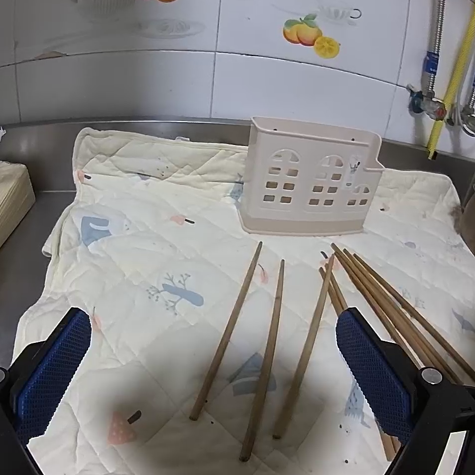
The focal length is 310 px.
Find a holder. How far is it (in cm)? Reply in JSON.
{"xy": [311, 176], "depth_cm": 36.4}
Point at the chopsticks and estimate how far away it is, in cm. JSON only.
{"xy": [269, 348], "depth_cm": 26.1}
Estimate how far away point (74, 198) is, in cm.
46.5
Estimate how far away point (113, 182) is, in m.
0.45
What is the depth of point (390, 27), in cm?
38.1
